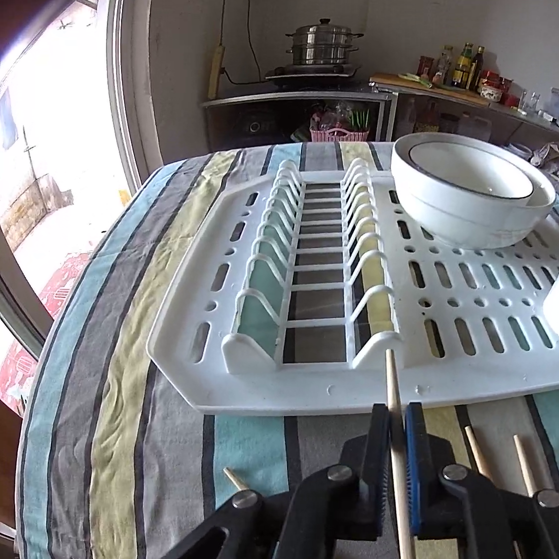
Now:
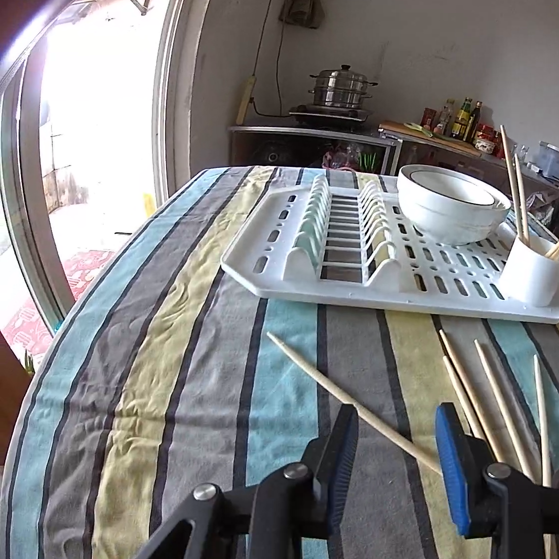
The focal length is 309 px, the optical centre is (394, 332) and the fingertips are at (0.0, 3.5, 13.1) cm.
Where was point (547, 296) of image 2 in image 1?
out of view
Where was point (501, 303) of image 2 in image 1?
[548, 356]
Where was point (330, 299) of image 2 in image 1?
[297, 411]
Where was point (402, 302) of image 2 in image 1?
[410, 396]
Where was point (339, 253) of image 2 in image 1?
[312, 293]
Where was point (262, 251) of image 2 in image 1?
[203, 312]
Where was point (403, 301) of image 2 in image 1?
[410, 392]
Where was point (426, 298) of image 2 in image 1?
[446, 373]
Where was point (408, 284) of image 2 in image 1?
[417, 349]
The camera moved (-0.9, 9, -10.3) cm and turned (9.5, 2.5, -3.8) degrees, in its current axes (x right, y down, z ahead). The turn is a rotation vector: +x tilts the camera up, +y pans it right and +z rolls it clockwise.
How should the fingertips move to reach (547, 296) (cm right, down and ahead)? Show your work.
Same point in image 1: out of view, so can't triangulate
Estimated depth ~ 31.1 cm
Right of the camera ~ 17.0 cm
Down from the camera ~ -4.0 cm
Offset = (right, down, depth) - fingertips = (17.0, -4.0, 31.1) - (0.0, 3.5, 13.1) = (17.0, -7.5, 18.0) cm
Between the fingers? no
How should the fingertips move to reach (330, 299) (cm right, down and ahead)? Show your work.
Same point in image 1: (297, 411)
Lens distortion: small
Corrected for the turn = (297, 411) rotated by (-9.5, -2.5, 3.8) degrees = (269, 463)
Shift in y = 463 - 299 = 164 px
Pixels from centre = 463 - 332 = 131 px
Depth = (focal length * move down - pixels from centre * move ahead) / shift = (309 * 9 - 131 * (-10.3)) / 164 = (2781 - (-1349.3)) / 164 = 4130.3 / 164 = 25.2 cm
Right of the camera ~ -5.4 cm
Down from the camera ~ -2.8 cm
Offset = (right, down, depth) - fingertips = (-5.4, -2.8, 25.2) - (0.0, 3.5, 13.1) = (-5.4, -6.3, 12.1) cm
Between the fingers? no
